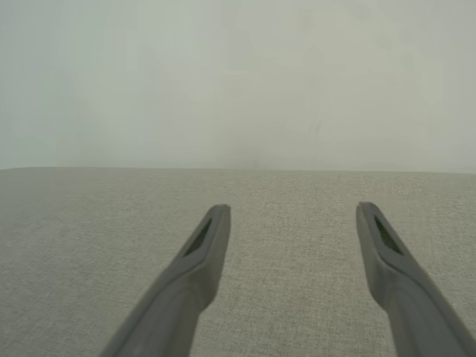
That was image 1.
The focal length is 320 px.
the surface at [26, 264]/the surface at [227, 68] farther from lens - The surface at [227, 68]
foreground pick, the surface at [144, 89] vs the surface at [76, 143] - The surface at [144, 89]
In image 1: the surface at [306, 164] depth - 53.6 cm
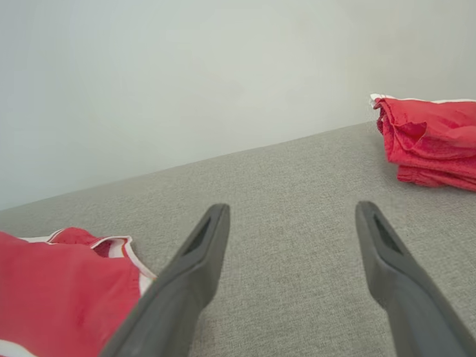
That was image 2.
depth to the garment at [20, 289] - 22.9 cm
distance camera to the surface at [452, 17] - 53.3 cm
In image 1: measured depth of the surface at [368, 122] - 46.7 cm
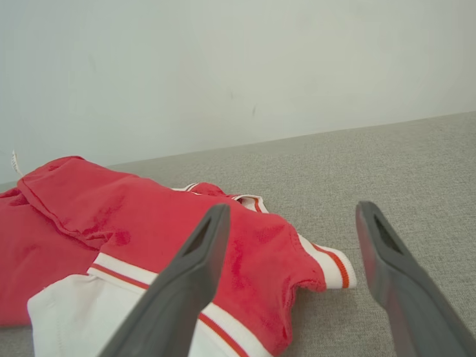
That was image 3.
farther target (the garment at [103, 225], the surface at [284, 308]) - The garment at [103, 225]
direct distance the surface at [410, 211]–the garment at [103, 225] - 25.2 cm
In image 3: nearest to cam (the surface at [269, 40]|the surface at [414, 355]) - The surface at [414, 355]
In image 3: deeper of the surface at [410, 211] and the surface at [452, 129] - The surface at [452, 129]
